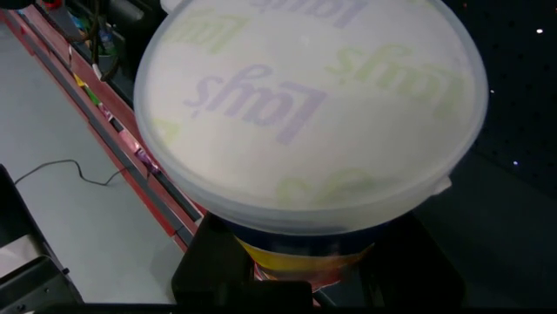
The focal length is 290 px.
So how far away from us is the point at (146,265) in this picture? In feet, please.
3.8
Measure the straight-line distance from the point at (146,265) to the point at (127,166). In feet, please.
1.5
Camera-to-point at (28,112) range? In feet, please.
5.3
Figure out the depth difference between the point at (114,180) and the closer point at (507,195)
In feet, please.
3.4
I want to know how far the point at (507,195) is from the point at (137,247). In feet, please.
4.1
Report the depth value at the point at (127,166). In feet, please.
4.3
